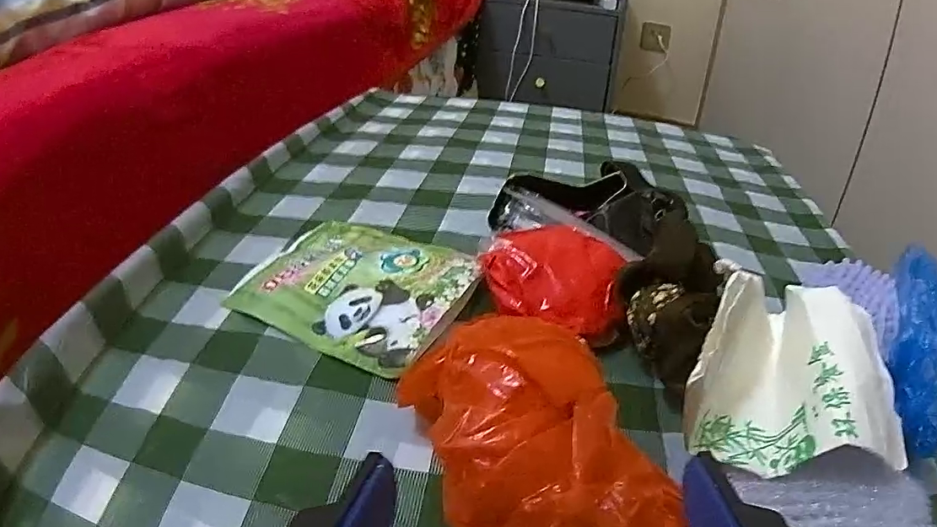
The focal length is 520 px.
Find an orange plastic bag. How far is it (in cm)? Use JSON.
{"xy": [542, 452], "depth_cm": 11.2}
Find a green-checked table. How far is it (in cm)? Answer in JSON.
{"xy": [121, 452], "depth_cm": 15.3}
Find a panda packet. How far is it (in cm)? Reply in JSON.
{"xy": [365, 300], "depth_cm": 23.5}
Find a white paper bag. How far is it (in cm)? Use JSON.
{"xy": [787, 368], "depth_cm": 19.9}
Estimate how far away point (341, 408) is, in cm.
19.3
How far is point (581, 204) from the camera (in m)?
0.299
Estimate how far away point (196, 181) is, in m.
0.269
